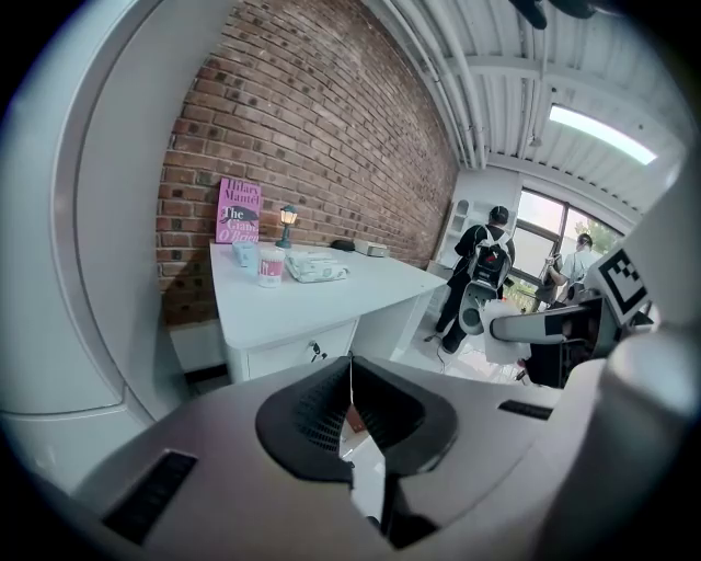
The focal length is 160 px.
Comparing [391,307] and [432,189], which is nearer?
[391,307]

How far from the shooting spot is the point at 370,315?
3.493 feet

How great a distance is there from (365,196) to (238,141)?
0.805 m

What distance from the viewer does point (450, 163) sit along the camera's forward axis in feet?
6.503

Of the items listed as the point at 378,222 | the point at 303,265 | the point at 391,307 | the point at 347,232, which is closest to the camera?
the point at 303,265

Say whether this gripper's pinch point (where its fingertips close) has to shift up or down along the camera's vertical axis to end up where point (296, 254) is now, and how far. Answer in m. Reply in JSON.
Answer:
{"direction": "up", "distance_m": 0.118}

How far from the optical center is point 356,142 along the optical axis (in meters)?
0.814

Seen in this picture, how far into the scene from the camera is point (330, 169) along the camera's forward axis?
786mm

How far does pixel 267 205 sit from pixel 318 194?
0.912 ft

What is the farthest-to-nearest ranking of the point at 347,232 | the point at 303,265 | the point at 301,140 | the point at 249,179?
the point at 347,232 → the point at 301,140 → the point at 249,179 → the point at 303,265

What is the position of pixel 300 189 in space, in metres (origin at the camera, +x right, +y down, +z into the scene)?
(-0.236, -0.436, 0.724)

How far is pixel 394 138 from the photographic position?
1009 millimetres

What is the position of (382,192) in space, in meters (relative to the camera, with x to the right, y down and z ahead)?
(0.255, -0.664, 1.165)

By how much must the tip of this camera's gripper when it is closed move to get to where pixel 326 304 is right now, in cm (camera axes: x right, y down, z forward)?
(-5.3, -0.3, 21.7)

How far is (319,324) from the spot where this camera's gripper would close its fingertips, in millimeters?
167

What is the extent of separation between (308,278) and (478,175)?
11.288ft

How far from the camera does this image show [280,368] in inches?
13.12

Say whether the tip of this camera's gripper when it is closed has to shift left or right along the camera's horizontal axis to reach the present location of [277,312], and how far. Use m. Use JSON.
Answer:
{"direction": "left", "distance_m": 0.125}

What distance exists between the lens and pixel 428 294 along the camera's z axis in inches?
39.97

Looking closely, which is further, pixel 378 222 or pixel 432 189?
pixel 432 189

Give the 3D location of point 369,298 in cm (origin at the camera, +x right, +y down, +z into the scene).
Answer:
(5.1, 5.0, 41.2)

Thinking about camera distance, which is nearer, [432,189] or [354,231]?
[354,231]

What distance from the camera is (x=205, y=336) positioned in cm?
60.0

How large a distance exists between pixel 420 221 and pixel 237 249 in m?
1.970

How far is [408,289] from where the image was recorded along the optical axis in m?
0.578

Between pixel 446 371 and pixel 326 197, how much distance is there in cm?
162.7

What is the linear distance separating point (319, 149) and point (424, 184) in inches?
55.01
